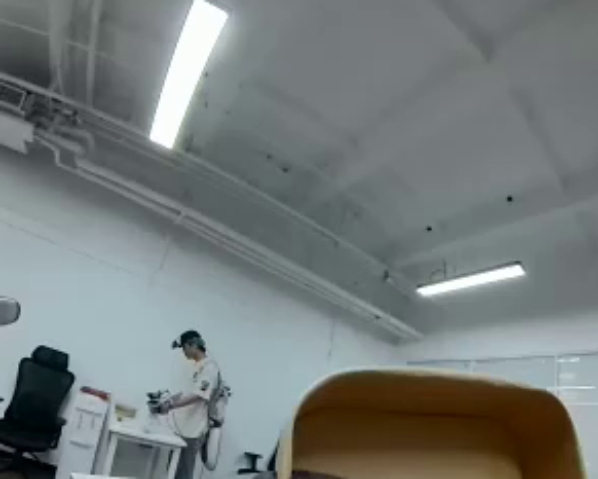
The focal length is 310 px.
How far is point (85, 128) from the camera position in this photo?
9.522ft

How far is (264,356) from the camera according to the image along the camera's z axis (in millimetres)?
3680

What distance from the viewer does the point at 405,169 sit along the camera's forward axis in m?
3.484

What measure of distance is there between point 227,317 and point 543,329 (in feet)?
13.299

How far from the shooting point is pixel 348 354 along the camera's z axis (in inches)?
172.62

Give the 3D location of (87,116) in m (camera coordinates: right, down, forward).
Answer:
(-2.085, -1.355, 2.840)

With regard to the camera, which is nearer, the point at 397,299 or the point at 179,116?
the point at 179,116

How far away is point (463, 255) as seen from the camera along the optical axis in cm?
427.7

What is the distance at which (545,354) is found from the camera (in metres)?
3.100

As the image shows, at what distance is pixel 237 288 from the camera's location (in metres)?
3.843

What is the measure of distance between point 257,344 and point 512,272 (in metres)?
3.009

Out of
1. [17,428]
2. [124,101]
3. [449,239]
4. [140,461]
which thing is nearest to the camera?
[17,428]

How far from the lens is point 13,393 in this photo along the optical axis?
1.946 metres

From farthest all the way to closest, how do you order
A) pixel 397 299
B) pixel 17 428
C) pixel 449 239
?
pixel 397 299
pixel 449 239
pixel 17 428

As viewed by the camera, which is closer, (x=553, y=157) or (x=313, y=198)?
(x=553, y=157)

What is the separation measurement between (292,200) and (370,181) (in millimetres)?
1138

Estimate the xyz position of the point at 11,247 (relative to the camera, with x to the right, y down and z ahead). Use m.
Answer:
(-3.029, -0.107, 2.641)

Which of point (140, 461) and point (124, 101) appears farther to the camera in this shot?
point (124, 101)

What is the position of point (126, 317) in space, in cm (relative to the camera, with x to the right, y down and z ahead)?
(-187.9, 76.8, 302.5)

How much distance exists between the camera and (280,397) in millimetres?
3568

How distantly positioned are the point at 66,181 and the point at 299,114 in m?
2.705

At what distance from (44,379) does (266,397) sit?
8.169 ft

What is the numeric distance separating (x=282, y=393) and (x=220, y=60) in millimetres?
3748
